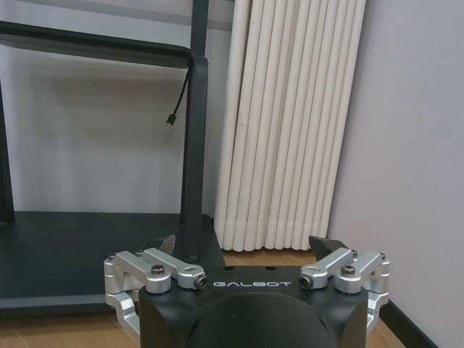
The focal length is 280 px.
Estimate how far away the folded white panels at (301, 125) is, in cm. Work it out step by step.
Actual size ≈ 36.3 cm
Edges: (226, 118), (343, 129)
Size in the image = sqrt((343 - 226)^2 + (129 - 118)^2) = 118 px
Depth = focal length * actual size / size in the image = 280 * 36.3 / 118 = 86.1 cm
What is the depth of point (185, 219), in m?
0.70
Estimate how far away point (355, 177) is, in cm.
85.2
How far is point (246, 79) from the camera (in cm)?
78.5
